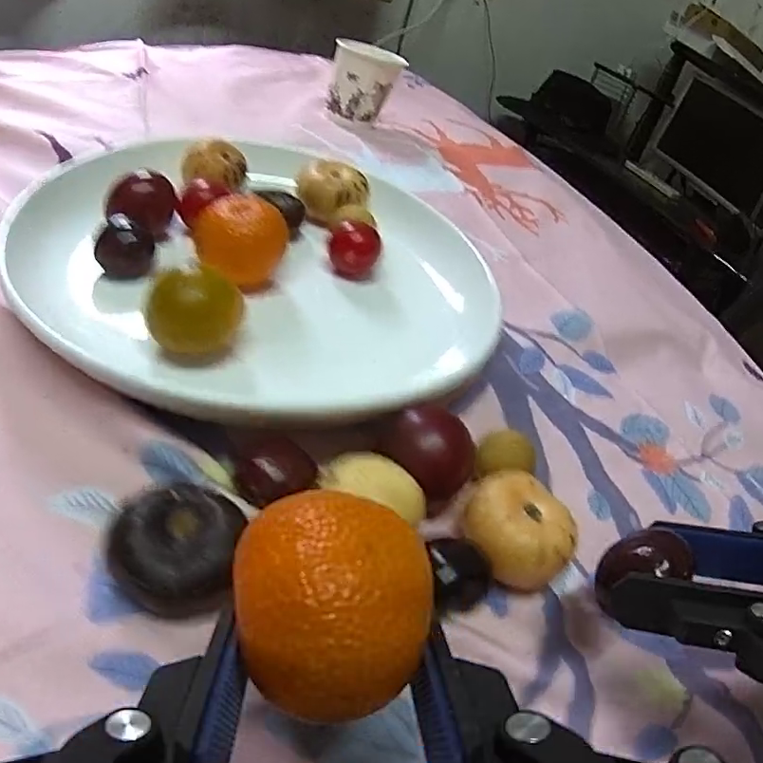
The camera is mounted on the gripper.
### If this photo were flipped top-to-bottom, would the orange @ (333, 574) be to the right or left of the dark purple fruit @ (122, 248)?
right

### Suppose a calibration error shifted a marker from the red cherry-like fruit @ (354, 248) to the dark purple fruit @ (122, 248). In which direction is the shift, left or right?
left

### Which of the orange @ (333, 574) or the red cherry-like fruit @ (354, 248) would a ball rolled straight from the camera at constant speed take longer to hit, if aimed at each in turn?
the red cherry-like fruit

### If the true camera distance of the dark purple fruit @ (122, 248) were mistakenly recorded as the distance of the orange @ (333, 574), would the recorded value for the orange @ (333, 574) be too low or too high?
too high

